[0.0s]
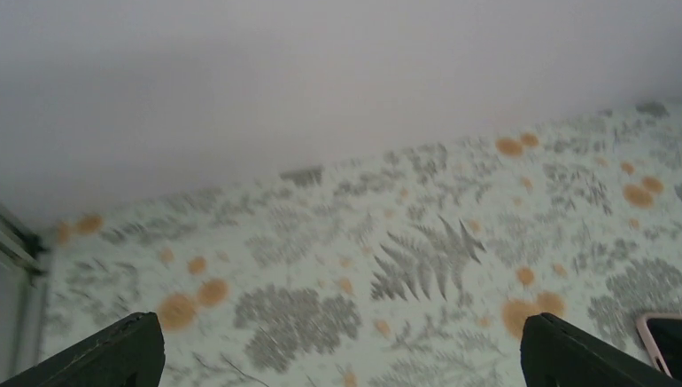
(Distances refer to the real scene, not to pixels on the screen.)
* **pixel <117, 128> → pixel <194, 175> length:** 10 cm
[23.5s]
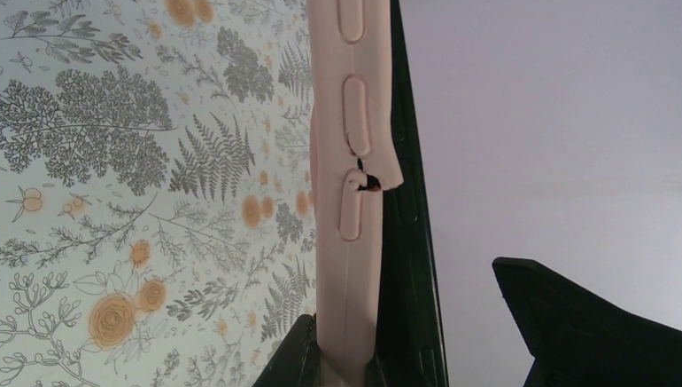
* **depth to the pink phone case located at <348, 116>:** 6 cm
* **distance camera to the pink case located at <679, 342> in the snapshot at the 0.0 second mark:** 40 cm
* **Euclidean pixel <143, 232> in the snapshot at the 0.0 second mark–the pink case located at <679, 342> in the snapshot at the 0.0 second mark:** 59 cm
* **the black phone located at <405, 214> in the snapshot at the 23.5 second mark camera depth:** 7 cm
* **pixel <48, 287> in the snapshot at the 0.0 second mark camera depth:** 40 cm
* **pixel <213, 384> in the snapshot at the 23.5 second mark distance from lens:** 39 cm
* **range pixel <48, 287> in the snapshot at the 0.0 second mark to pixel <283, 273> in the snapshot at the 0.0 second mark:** 25 cm
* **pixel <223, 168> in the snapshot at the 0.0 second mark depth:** 47 cm
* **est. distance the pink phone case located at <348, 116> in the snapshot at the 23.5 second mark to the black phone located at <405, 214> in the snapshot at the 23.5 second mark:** 2 cm
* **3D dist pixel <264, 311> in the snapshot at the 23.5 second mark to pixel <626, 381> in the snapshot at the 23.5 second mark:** 42 cm
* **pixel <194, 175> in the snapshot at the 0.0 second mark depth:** 46 cm
